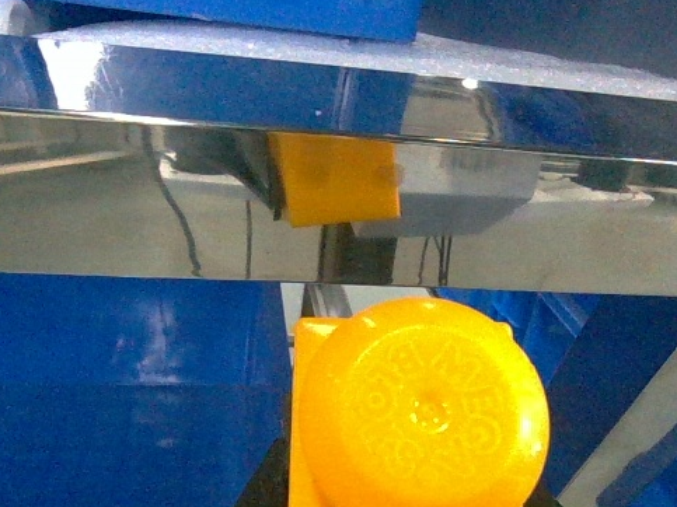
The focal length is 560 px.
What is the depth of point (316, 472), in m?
0.069
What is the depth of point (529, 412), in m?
0.067
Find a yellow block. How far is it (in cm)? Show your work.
Pixel: (419, 448)
Endpoints: (291, 475), (533, 486)
Size in pixels = sqrt((533 - 291)^2 + (486 - 475)^2) = 242 px
Actual size ≈ 2.9 cm
Depth = focal length * actual size / size in pixels = 560 * 2.9 / 242 = 6.7 cm
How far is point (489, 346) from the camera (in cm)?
6.8
